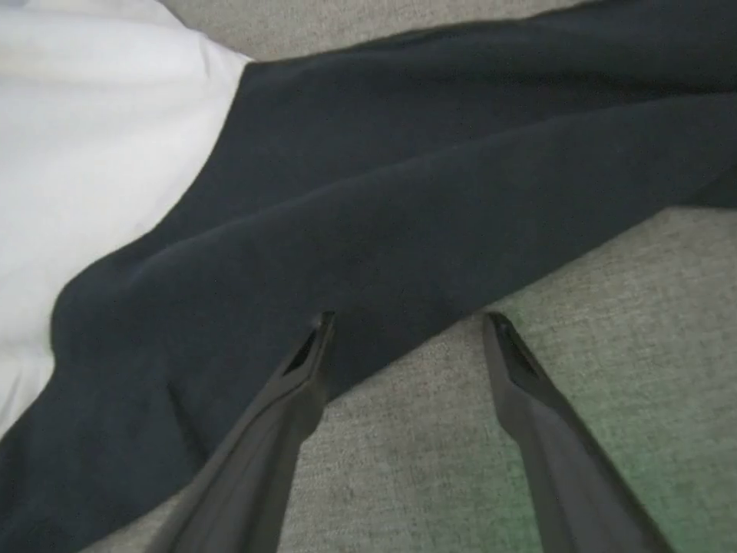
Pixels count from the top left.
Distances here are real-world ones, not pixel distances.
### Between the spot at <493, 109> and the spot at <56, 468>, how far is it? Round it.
19 cm

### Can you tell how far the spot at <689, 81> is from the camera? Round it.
10 cm

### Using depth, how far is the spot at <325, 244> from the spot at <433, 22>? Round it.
9 cm

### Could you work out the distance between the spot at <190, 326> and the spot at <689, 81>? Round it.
17 cm

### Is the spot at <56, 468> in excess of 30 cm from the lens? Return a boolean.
False

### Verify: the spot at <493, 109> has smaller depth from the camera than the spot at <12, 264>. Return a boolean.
True

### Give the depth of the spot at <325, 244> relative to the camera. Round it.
12 cm

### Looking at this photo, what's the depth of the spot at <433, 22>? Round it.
14 cm

